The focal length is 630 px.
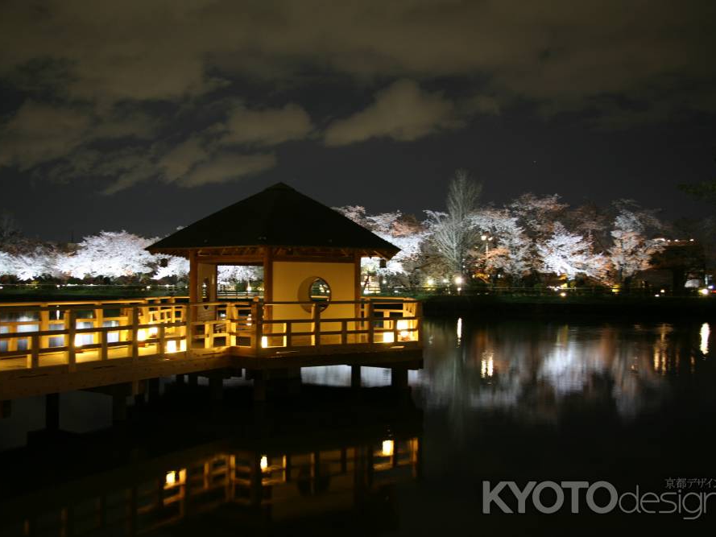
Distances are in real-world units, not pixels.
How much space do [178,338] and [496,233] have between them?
39222 millimetres

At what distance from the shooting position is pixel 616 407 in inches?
555

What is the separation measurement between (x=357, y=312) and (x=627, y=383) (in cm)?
786

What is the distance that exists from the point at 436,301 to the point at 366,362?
28.6m

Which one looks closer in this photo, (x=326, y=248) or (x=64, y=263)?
(x=326, y=248)

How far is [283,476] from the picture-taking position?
927 cm

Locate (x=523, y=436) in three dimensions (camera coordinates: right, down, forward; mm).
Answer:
(2993, 3055, 11598)

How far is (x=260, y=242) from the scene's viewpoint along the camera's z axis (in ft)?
43.0

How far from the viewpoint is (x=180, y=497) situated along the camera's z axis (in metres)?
8.36

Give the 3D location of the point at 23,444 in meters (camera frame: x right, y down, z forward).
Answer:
(-5.70, 3.01, 10.68)

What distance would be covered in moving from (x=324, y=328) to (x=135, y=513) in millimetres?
6817

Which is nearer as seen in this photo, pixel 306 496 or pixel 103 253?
pixel 306 496

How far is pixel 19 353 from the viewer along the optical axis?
1005cm

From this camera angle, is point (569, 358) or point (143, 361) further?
point (569, 358)

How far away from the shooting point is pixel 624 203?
5117cm

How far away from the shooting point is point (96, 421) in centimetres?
1238

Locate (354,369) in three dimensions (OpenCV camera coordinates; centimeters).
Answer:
(-8, 239, 1509)

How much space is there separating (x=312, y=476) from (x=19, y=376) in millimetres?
4697

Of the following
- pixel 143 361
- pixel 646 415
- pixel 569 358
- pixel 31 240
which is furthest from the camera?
pixel 31 240

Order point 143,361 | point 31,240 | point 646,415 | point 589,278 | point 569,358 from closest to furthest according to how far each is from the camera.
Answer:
point 143,361, point 646,415, point 569,358, point 589,278, point 31,240

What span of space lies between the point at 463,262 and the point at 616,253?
11.8m

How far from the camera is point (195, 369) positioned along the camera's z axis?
12.1 m

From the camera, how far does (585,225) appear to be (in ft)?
162
